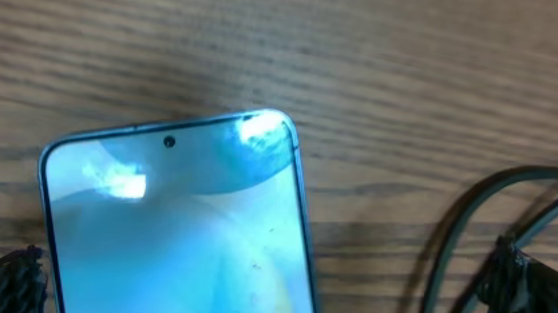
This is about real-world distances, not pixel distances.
1. For the log: distance between the point at (x=337, y=94) and the point at (x=411, y=150)?
3.2 cm.
2. From the camera, how far is the point at (x=246, y=269)?
13.2 cm.
3. Is the point at (x=411, y=150) farther from the camera than the point at (x=217, y=249), or is it the other way around?
The point at (x=411, y=150).
4. Find the depth of the point at (x=337, y=94).
14.5 cm.
5. When you look at this picture and think about how far things are from the camera, which would you say is nearer, the point at (x=139, y=42) or the point at (x=534, y=117)?
The point at (x=139, y=42).
6. Depth reading at the point at (x=529, y=50)?
15.9 cm.
7. Can you estimate how far the point at (x=139, y=42) is from the point at (x=534, y=117)?
14.0 cm.
8. What's the length of the vector from the point at (x=217, y=249) to the point at (x=246, y=269)?
1.1 cm.
